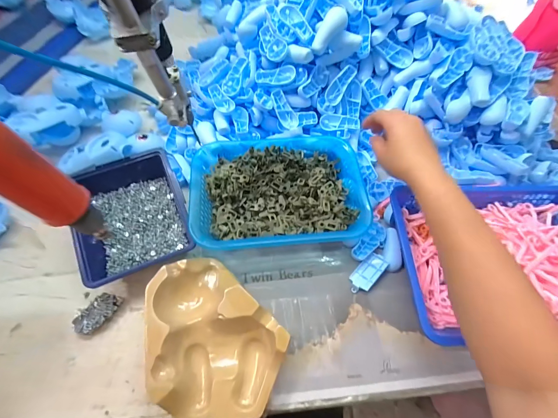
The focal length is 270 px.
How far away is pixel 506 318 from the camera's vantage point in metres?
0.24

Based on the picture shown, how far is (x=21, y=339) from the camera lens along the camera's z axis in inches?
14.10

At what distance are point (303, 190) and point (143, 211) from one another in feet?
0.81

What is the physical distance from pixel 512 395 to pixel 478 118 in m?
0.38

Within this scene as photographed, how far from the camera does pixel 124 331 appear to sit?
14.27 inches

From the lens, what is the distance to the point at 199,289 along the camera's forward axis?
0.36 metres

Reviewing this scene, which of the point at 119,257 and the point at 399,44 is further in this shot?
the point at 399,44

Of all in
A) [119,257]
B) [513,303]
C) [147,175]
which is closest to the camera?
[513,303]

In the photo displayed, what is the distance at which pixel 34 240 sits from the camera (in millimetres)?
411

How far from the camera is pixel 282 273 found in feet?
1.32

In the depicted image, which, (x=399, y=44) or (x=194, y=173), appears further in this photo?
(x=399, y=44)

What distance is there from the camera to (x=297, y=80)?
45.5 cm

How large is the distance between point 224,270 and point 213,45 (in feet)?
1.56

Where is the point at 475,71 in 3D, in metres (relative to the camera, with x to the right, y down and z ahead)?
(0.298, -0.208, 0.411)

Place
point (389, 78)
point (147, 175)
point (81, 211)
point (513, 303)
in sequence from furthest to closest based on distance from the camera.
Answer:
point (389, 78) → point (147, 175) → point (513, 303) → point (81, 211)

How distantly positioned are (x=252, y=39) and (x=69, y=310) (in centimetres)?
50.7

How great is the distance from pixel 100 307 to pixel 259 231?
23.0 centimetres

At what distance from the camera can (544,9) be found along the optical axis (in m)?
0.55

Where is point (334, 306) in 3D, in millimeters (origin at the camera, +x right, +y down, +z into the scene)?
(78, 137, 382)

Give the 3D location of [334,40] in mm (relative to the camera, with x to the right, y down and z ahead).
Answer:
(88, -266, 429)

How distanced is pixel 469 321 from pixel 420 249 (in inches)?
6.13

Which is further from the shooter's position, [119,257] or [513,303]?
[119,257]

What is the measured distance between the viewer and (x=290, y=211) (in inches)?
16.65
